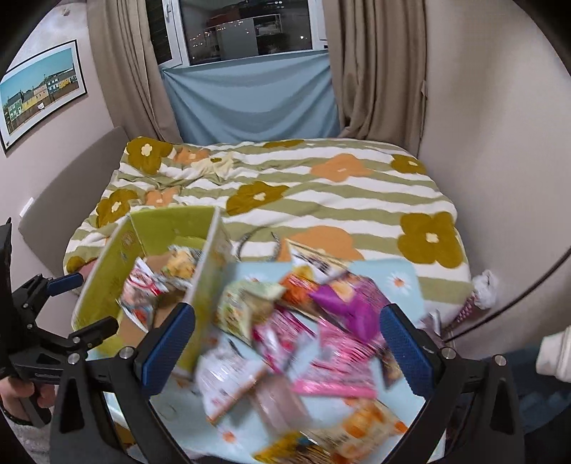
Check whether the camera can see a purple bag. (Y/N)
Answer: Y
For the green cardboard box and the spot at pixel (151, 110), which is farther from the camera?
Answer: the spot at pixel (151, 110)
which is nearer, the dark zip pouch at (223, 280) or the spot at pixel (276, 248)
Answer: I can't spot any dark zip pouch.
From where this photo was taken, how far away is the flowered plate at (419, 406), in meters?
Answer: There isn't a flowered plate in this view.
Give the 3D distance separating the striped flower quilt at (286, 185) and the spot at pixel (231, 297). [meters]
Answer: 0.703m
